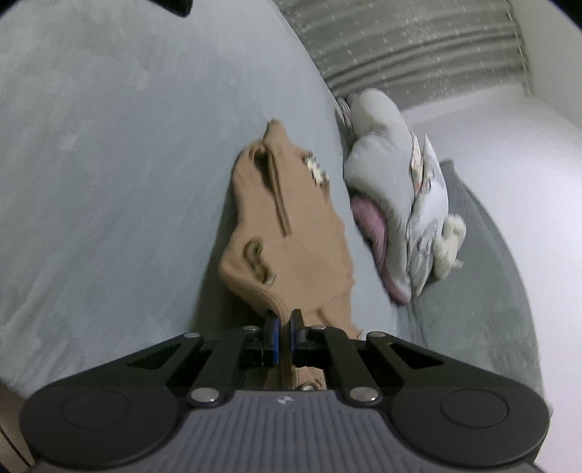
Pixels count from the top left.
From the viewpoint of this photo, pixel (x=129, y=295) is 155 mm away.
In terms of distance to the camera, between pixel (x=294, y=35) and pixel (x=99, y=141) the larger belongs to pixel (x=294, y=35).
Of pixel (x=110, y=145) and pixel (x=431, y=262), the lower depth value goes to pixel (x=110, y=145).
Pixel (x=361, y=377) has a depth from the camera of 68 mm.
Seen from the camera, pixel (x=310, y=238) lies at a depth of 409 mm.
